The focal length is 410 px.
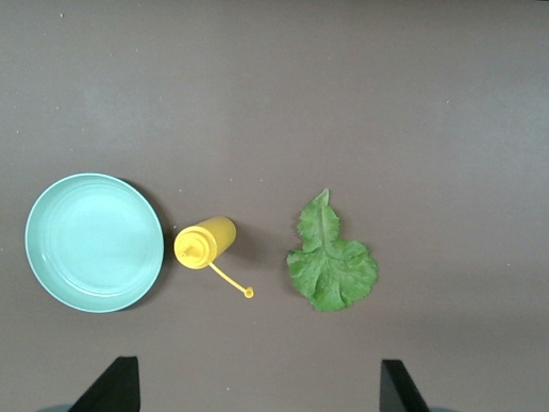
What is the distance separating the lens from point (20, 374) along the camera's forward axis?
63.4 centimetres

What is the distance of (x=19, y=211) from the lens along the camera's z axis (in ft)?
2.015

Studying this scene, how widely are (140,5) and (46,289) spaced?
41.9 cm

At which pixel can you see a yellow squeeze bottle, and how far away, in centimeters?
(205, 243), 44.4 centimeters

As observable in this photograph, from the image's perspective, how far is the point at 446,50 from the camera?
55.1cm

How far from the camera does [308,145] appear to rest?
575 mm

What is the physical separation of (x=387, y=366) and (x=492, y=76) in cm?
53.6

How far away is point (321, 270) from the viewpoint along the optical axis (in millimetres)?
574

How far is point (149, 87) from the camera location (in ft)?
1.921

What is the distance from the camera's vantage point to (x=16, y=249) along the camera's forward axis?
619 mm

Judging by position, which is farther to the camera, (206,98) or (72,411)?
(206,98)

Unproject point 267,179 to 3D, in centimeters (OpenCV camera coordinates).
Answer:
(-0.9, -3.7, 58.3)

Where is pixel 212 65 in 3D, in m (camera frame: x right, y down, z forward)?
(-0.085, -0.193, 0.576)

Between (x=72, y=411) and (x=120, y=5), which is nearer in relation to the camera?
(x=72, y=411)

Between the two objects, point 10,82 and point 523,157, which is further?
point 10,82

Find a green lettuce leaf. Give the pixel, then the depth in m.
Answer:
(331, 261), 0.572 m

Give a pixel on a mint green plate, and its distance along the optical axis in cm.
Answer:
(95, 241), 60.3 cm

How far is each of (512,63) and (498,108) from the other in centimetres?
6.1

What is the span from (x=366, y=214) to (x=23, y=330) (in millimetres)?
542

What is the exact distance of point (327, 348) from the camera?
59.6 centimetres
